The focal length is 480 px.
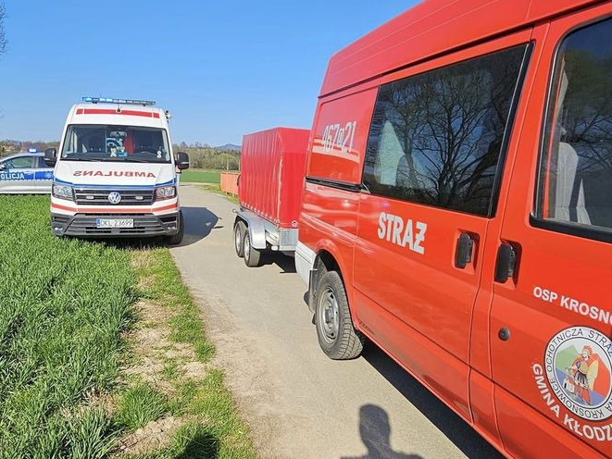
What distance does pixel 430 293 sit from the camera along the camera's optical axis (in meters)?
2.76

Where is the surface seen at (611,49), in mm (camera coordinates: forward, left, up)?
(1941, -1149, 674)

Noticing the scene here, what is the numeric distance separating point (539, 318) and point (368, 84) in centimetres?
268

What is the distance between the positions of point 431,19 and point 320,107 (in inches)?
87.4

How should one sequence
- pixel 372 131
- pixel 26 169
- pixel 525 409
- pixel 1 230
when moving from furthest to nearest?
1. pixel 26 169
2. pixel 1 230
3. pixel 372 131
4. pixel 525 409

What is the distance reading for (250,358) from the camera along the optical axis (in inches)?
180

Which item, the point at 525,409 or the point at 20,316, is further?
the point at 20,316

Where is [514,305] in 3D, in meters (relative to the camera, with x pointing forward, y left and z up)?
(2.12, -0.89, -0.33)

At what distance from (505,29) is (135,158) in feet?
25.1

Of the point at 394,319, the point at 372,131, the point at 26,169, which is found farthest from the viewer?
the point at 26,169

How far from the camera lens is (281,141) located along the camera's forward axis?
7198 mm

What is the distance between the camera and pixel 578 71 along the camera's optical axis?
6.83 feet

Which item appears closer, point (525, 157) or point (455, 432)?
point (525, 157)

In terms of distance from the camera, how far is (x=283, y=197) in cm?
714

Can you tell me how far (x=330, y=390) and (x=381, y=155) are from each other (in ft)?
6.39

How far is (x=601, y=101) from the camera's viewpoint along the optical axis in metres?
1.97

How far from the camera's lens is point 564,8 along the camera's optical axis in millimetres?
2138

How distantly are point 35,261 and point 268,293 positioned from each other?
3341 mm

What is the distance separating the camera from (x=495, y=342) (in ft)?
7.23

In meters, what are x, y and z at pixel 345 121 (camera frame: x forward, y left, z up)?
(4.52, -0.35, 0.98)

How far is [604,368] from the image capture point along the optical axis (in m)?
1.75

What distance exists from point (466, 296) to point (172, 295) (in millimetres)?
4690
